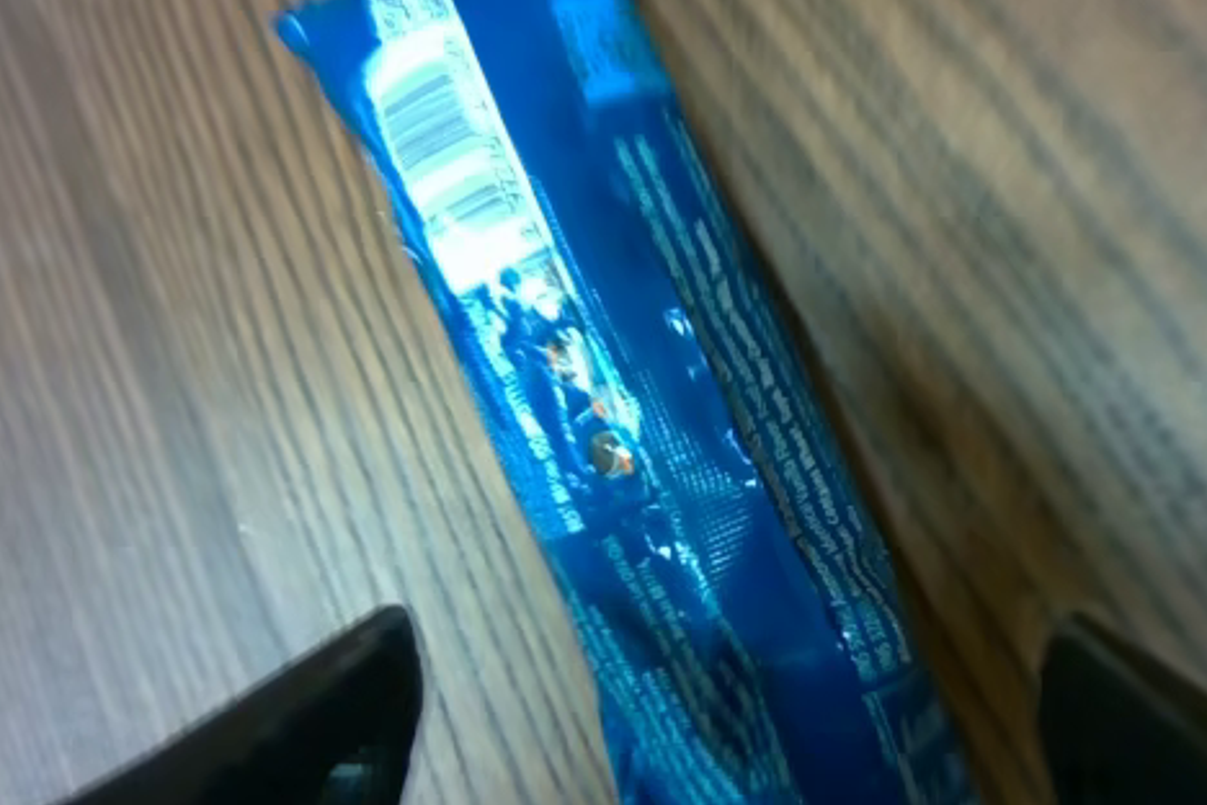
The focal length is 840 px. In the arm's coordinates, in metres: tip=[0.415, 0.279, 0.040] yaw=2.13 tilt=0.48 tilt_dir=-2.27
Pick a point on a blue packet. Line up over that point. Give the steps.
Blue packet: at (478, 52)
Spot straight below the gripper: (744, 612)
Offset right in the image ≈ -0.037 m
Offset up in the image ≈ 0.076 m
Image right, in the arm's axes = (cos(yaw), sin(yaw)) = (cos(2.13), sin(2.13)) = (-0.531, 0.848)
Image up, in the arm's axes = (-sin(yaw), cos(yaw)) = (-0.848, -0.531)
Move = offset right * image right + offset up * image up = -0.037 * (-0.531, 0.848) + 0.076 * (-0.848, -0.531) = (-0.045, -0.072) m
Goal = tip + move = (0.415, 0.279) + (-0.045, -0.072) = (0.370, 0.207) m
Length of the move = sqrt((-0.045)^2 + (-0.072)^2) = 0.085 m
Lined up to begin with (within 0.02 m)? 0.085 >= 0.02, so no
